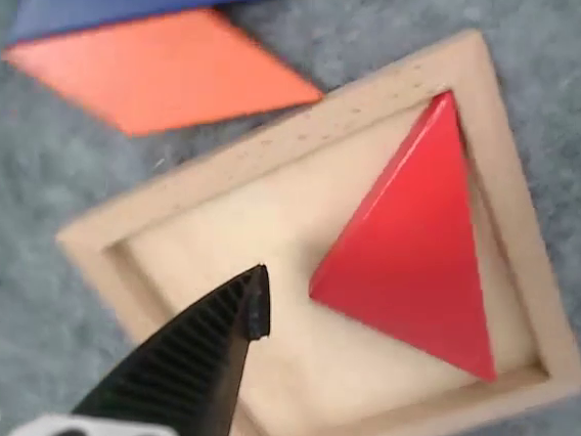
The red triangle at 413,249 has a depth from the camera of 13.2 centimetres.
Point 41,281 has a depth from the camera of 15.1 centimetres.
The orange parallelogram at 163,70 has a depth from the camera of 11.2 centimetres.
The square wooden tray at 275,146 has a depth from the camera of 12.0 centimetres.
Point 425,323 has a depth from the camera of 14.3 centimetres.
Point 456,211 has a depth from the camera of 12.6 centimetres.
